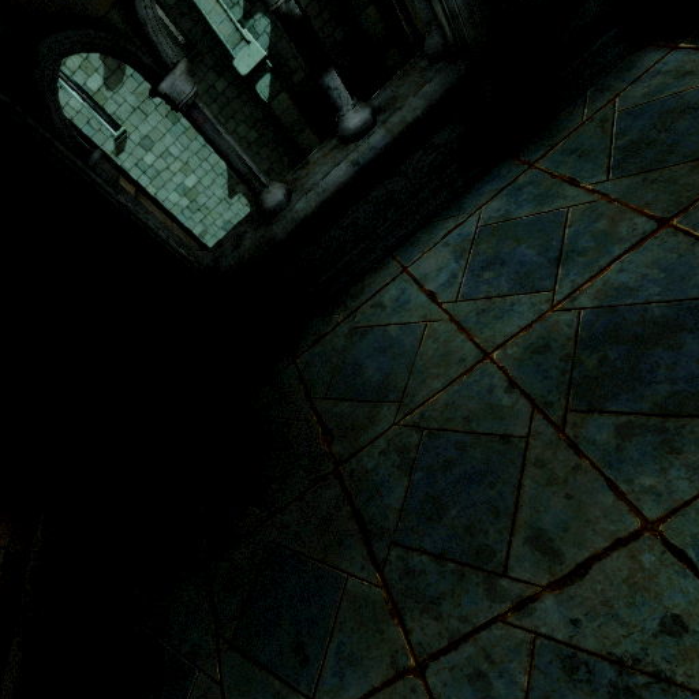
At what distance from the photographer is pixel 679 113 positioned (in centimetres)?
334

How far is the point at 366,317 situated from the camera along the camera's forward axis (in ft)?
13.2

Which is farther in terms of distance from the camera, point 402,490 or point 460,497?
point 402,490

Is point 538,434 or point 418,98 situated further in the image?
point 418,98

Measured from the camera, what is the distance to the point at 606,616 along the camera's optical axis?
194 centimetres

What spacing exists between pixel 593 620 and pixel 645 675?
9.7 inches

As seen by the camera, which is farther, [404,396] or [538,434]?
[404,396]

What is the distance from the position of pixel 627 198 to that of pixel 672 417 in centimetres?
170

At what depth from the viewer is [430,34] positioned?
3702mm

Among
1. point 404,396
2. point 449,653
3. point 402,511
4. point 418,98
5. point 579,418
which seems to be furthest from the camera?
point 418,98

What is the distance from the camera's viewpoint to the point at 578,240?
3.20m

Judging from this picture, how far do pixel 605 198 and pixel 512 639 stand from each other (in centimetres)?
297

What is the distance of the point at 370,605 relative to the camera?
2.54 m

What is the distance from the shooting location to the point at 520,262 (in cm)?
338

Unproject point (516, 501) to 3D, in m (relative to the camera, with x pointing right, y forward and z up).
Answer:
(0.94, 2.43, -0.86)

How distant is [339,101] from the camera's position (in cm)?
369

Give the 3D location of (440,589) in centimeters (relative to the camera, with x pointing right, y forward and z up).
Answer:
(51, 238, -135)

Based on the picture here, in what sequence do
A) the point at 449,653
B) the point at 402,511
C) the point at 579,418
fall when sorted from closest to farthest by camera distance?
1. the point at 449,653
2. the point at 579,418
3. the point at 402,511

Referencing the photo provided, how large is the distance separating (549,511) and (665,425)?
726 mm

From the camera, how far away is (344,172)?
3.79 meters

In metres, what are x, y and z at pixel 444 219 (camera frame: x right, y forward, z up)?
(0.89, 4.19, 1.21)

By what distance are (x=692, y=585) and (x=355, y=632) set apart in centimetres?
171

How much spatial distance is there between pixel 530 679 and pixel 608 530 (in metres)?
0.79
